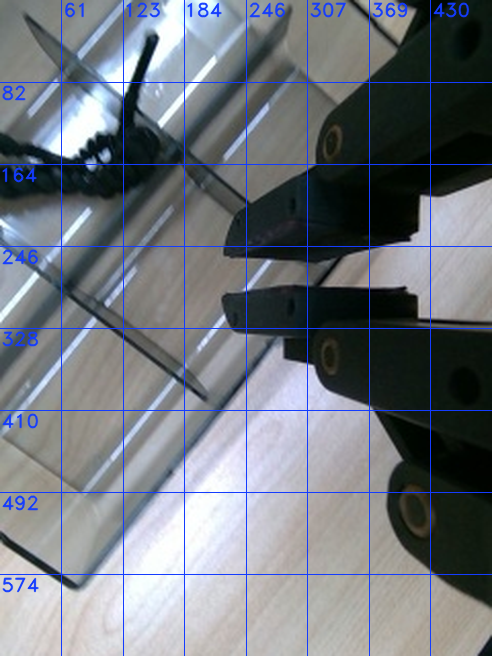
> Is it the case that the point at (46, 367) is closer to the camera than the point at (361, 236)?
No.
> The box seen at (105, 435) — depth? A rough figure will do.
17 centimetres.
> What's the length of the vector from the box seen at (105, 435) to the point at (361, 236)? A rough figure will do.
13 centimetres.
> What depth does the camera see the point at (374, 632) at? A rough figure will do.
19 centimetres.
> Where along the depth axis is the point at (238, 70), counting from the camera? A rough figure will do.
16 centimetres.
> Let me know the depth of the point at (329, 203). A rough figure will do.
8 centimetres.
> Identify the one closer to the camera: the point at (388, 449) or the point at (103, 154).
The point at (103, 154).
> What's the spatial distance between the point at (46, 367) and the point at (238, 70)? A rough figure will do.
13 centimetres.
